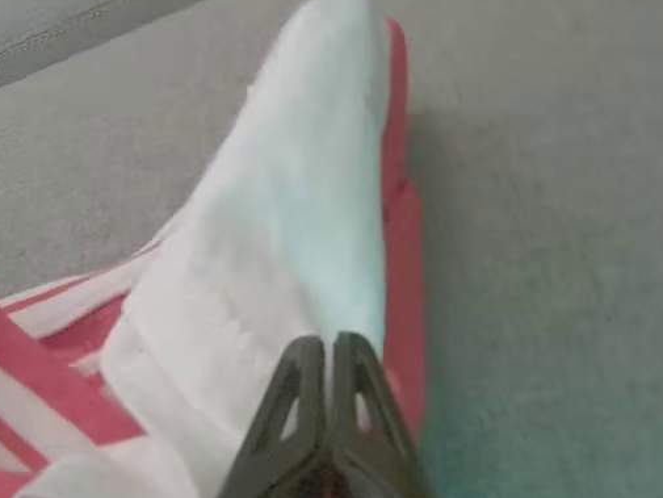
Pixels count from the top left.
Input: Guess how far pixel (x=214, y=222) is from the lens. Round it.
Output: It's roughly 14 cm from the lens.
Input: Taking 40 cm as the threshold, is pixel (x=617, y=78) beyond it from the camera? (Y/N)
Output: N
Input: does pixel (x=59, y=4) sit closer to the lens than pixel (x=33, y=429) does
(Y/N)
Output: N
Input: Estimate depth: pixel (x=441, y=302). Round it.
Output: Close to 17 cm.
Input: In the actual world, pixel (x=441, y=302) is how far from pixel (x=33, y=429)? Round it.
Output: Roughly 10 cm in a straight line.
